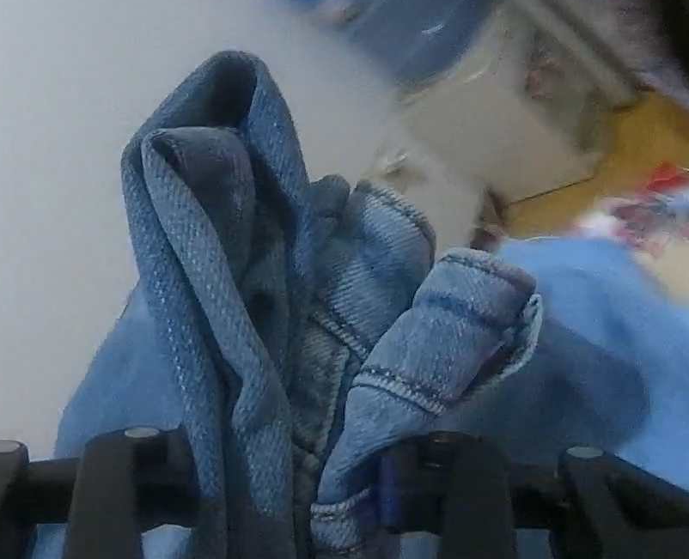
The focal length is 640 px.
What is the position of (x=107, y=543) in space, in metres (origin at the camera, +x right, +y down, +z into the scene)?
(-0.027, 0.030, 0.066)

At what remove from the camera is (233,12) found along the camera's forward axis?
1.359 meters

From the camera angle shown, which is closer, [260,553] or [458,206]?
[260,553]

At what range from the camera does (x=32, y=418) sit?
992mm

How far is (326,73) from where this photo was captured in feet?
4.830

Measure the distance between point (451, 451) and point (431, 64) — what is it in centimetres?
146.0

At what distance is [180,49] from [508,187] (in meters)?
0.890

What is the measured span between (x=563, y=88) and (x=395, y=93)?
42.3cm

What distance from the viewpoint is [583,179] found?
151.3 centimetres

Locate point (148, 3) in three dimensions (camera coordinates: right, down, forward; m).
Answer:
(-0.412, -0.596, 1.250)

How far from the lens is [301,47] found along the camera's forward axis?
144.9cm

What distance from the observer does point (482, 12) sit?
4.650ft

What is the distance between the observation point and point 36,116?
1090 millimetres

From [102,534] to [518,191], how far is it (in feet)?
5.479

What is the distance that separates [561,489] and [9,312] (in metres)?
1.103

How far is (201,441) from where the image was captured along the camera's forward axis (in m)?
0.102

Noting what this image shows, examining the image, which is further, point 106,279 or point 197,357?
point 106,279

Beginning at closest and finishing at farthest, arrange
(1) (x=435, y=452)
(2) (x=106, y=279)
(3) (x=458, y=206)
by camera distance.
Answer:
(1) (x=435, y=452) < (2) (x=106, y=279) < (3) (x=458, y=206)

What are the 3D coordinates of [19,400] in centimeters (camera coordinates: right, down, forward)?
(-55.1, 20.8, 98.6)

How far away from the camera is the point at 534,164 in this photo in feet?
5.019

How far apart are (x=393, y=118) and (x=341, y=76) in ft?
0.549

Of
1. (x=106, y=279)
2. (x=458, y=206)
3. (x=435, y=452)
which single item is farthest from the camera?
(x=458, y=206)
